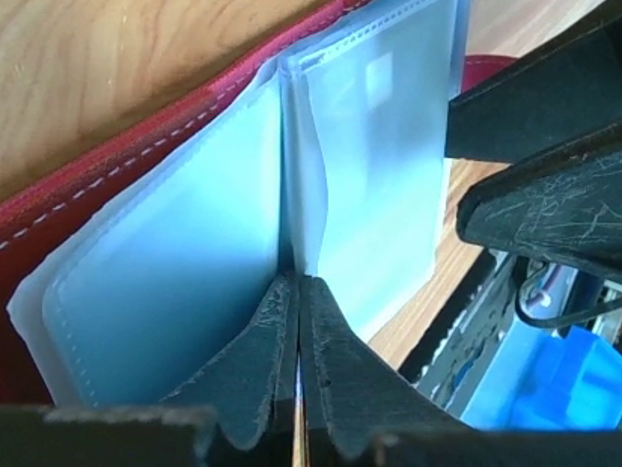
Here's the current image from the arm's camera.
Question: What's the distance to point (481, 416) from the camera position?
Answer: 0.534 m

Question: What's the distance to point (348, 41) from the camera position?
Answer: 0.128 m

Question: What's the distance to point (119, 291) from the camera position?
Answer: 0.097 m

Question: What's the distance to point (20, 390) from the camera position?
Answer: 0.089 m

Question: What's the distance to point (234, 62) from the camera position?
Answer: 0.111 m

